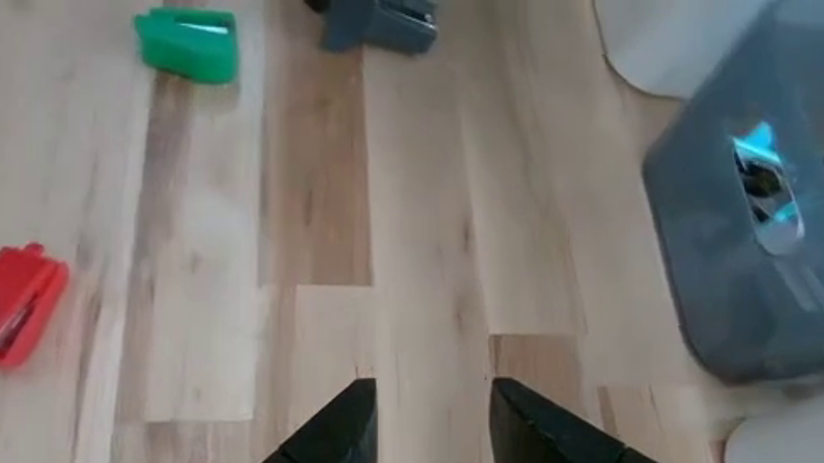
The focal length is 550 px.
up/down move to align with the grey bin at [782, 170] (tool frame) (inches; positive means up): 1.3
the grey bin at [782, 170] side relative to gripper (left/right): right
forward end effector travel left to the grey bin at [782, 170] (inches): 3.7
